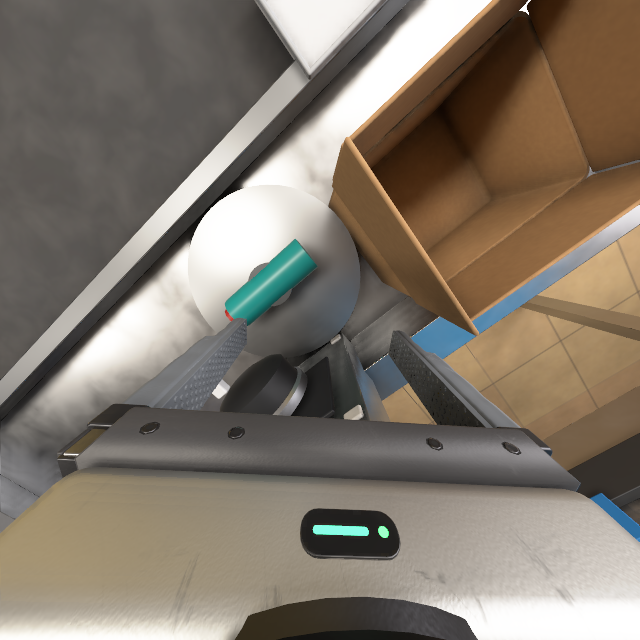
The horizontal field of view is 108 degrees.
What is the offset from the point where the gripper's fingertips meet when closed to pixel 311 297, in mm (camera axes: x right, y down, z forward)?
(-11, -44, 92)

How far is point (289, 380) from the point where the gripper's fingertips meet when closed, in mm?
62

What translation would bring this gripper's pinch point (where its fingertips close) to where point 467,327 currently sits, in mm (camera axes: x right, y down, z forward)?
(94, -10, -60)

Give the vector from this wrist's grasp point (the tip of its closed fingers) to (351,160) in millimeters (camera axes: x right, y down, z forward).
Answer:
(17, -100, -85)

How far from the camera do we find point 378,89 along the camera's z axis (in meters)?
0.275

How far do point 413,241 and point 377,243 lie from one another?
0.073 m

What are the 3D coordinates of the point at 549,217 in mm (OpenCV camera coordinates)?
(191, -85, 192)

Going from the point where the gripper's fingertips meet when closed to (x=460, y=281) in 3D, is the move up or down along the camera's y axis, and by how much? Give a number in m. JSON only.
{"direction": "up", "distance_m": 0.050}

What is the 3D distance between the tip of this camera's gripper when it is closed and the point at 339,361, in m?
0.070

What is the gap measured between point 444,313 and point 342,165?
0.399ft

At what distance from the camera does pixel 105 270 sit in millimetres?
294

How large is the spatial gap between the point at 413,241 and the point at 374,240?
0.249ft

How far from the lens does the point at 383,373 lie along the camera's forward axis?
10.86 inches

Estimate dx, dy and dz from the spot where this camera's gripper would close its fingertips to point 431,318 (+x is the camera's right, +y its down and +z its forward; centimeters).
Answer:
(12.7, -1.7, 5.5)

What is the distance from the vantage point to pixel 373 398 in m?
0.218

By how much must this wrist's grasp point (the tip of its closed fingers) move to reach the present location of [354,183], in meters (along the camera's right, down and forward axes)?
(0.022, -0.100, -0.065)

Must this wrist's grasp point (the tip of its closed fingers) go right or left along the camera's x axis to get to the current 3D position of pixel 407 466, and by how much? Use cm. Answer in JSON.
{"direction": "right", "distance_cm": 2.3}

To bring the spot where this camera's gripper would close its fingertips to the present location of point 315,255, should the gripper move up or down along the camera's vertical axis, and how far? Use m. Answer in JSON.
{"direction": "up", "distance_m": 0.095}

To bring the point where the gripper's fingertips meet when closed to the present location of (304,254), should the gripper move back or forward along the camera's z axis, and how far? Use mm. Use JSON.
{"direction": "forward", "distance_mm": 35}

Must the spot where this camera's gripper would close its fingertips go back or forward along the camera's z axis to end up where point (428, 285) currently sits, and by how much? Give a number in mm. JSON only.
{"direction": "back", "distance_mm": 51}
